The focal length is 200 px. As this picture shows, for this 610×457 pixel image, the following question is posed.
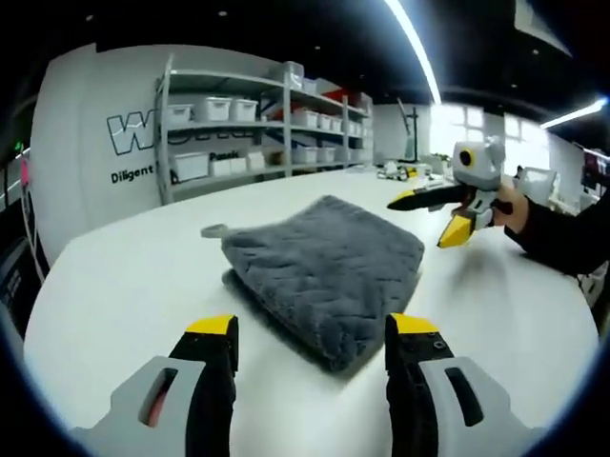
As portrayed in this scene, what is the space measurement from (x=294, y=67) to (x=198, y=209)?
9.043 ft

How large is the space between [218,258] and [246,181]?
9.234 feet

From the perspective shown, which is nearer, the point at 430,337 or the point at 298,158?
the point at 430,337

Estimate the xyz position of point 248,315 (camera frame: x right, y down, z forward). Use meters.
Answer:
(-0.059, 0.086, 0.179)

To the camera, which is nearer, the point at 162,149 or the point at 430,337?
the point at 430,337

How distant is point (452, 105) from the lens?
3838 mm

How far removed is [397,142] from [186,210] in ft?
19.163

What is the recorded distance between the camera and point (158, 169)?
1.852m

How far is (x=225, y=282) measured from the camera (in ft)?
0.752

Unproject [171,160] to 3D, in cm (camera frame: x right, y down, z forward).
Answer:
(-148.2, -72.8, 173.0)

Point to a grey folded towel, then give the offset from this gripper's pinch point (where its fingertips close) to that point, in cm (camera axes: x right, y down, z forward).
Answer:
(324, 263), offset (1.7, -1.9, 5.3)

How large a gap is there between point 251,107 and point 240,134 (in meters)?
0.793

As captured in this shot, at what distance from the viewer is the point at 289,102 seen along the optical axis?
219.8 cm

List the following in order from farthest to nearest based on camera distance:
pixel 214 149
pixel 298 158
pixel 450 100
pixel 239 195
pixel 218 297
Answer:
pixel 450 100
pixel 298 158
pixel 214 149
pixel 239 195
pixel 218 297

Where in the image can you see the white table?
(113, 285)

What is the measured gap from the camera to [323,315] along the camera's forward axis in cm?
13.0

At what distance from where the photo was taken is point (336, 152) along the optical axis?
12.272ft

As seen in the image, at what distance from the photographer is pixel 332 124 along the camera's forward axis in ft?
10.285

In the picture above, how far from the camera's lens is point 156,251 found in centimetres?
29.6
